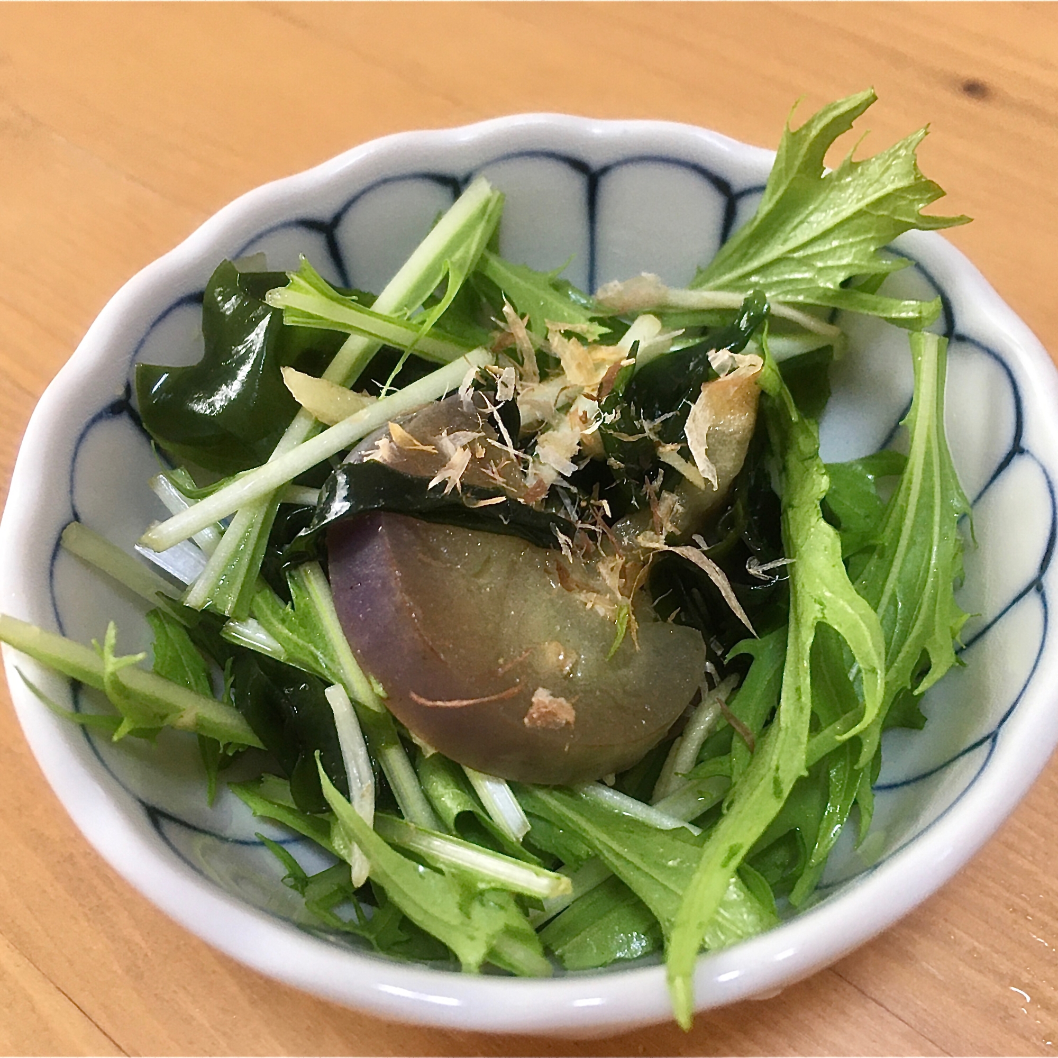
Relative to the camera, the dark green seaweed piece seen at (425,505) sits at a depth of 15.0 cm.
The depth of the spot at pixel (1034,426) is 15.1 cm.
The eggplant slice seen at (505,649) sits 14.8 cm from the camera.
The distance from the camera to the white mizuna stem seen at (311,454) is 15.8 cm.
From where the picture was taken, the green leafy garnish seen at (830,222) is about 16.3 cm away.
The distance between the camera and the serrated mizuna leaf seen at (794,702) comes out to 14.4 cm.
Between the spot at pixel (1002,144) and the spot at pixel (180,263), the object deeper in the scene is the spot at pixel (1002,144).
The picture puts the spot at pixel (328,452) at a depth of 15.8 cm.
